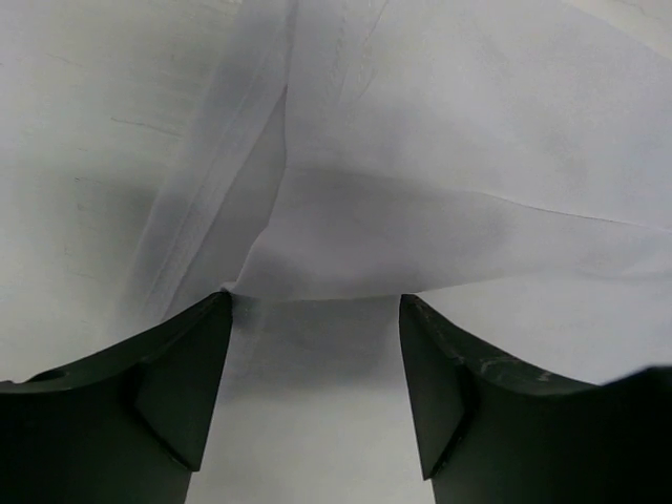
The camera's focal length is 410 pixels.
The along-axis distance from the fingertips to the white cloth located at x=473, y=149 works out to 3 centimeters.
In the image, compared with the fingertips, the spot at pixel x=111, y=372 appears lower.
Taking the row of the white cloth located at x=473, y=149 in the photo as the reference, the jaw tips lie below it.
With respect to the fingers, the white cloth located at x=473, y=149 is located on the right.
